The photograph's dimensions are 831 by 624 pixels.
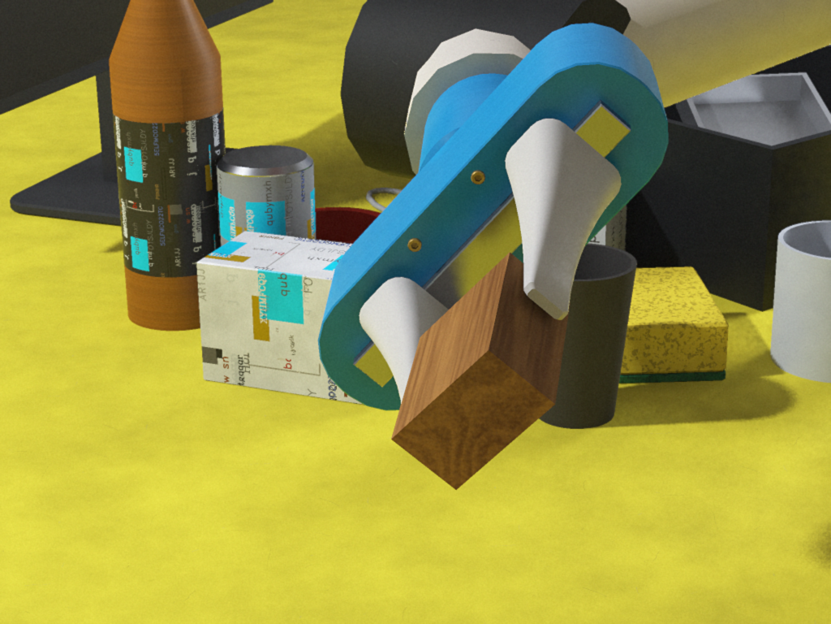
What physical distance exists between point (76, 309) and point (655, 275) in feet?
1.37

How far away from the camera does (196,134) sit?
1.18 m

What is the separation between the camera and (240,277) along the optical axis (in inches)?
43.26

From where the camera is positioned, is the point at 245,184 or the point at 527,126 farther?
the point at 245,184

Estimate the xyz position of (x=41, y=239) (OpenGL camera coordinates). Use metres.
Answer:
(-0.304, 0.059, -1.414)

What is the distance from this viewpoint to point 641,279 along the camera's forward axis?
1.19 m

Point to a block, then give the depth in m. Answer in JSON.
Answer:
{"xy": [480, 376], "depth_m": 0.492}

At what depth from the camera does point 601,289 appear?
101.9 cm

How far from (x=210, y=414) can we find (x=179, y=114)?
0.706ft

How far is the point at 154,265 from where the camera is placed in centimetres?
120.4

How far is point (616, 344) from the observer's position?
104.5 cm

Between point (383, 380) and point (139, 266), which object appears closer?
point (383, 380)

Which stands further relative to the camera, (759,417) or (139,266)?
(139,266)

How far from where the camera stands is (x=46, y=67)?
136.5 centimetres

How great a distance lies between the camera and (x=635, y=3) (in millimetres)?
784

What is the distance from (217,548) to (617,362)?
27.9cm

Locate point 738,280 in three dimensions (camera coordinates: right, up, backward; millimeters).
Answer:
(233, 23, -1254)

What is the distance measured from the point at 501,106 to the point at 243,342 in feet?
1.72
